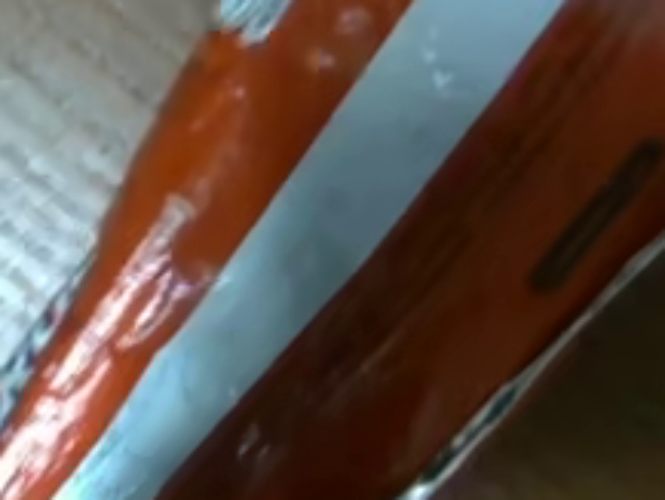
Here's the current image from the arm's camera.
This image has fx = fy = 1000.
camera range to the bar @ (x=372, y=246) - 0.094 m.
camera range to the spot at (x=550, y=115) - 0.092 m.
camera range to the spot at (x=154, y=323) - 0.096 m.
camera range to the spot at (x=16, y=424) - 0.101 m.
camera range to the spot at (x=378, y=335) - 0.096 m.
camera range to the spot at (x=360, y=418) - 0.098 m.
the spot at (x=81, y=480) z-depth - 0.099 m.
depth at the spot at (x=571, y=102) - 0.092 m.
